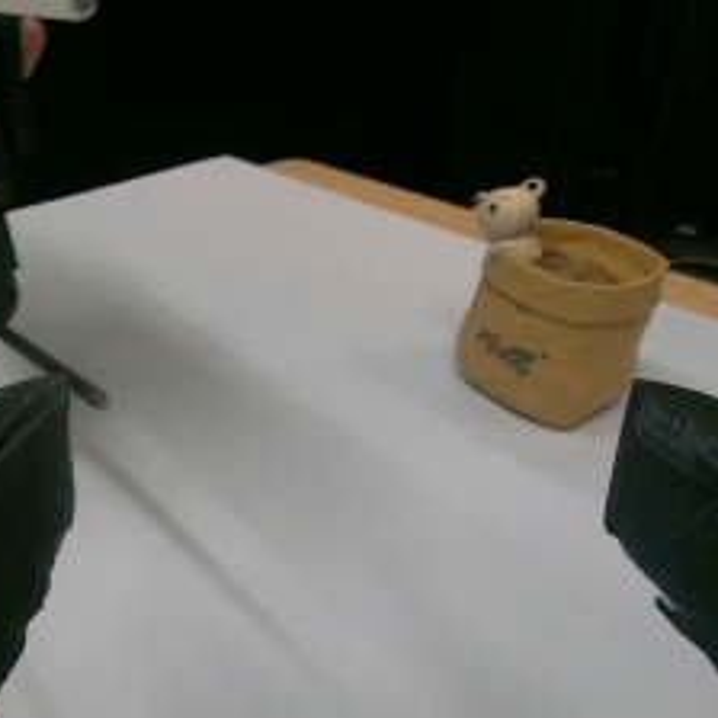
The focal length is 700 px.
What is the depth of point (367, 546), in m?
0.277
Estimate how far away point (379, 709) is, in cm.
22.0
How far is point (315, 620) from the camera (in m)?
0.248
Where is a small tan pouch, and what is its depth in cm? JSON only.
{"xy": [556, 322], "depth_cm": 30.5}
